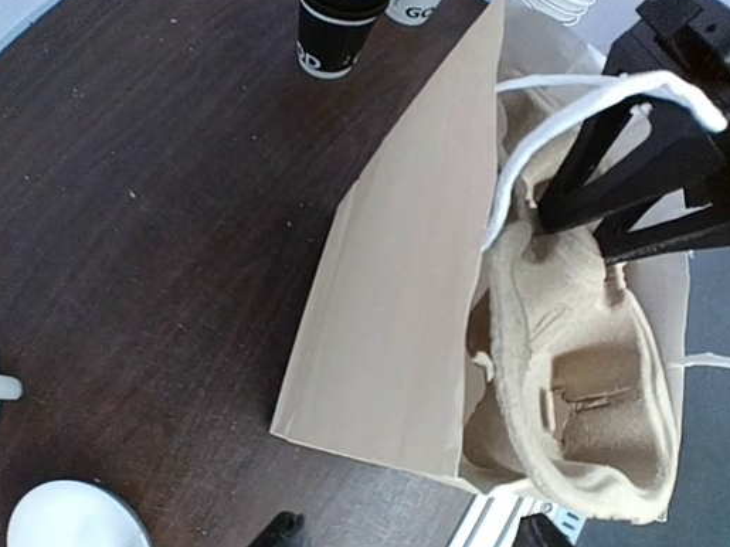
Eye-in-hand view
Looking through the camera, point (301, 180) is about 18 in away.
The z-distance from the camera to point (390, 13) is 21 in.
Point (261, 390) lies at roughly 15 in from the camera.
The Euclidean distance from point (542, 309) to point (703, 190) measures 3 in.
Along the camera's viewing axis, point (554, 485) is 4 in out.
Measured point to point, point (51, 203) and point (261, 390) are 11 in apart.
The segment joining point (301, 180) and point (390, 13) has a length of 10 in.
Depth comparison of point (51, 203) and point (542, 309): the farther is point (51, 203).
